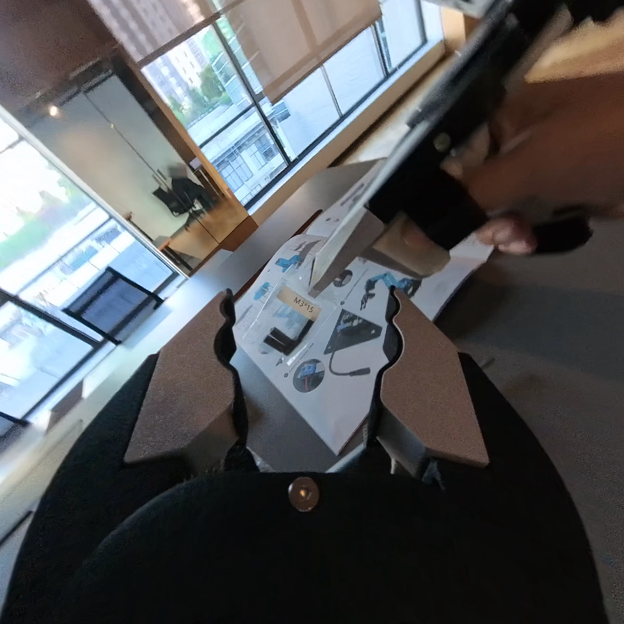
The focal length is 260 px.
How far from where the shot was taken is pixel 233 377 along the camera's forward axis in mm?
80

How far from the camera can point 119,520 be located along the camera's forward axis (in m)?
0.050

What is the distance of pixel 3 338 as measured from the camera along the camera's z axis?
98.38 inches

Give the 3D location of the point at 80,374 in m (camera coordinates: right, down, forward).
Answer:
(-2.462, 0.663, 2.788)

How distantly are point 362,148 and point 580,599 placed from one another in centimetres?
446.7

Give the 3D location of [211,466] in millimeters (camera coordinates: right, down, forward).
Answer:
(-27, 41, 69)

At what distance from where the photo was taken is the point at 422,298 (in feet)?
0.750

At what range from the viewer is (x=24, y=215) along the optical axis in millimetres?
2364

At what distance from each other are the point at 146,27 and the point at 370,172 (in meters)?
3.360

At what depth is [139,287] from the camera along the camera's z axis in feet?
6.840

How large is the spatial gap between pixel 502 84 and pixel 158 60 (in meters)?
3.765

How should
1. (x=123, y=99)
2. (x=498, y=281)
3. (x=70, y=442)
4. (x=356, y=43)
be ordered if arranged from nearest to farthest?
(x=498, y=281) < (x=70, y=442) < (x=123, y=99) < (x=356, y=43)

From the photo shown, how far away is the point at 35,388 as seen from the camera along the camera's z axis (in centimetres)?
274.9

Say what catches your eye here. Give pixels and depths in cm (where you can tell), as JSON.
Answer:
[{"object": "printed sheet", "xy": [304, 398], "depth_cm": 23.8}, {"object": "clear bag", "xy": [293, 324]}]

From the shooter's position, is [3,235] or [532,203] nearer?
[532,203]

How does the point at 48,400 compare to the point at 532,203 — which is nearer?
the point at 532,203

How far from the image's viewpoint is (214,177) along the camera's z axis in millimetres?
2608

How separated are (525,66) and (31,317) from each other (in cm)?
377.1
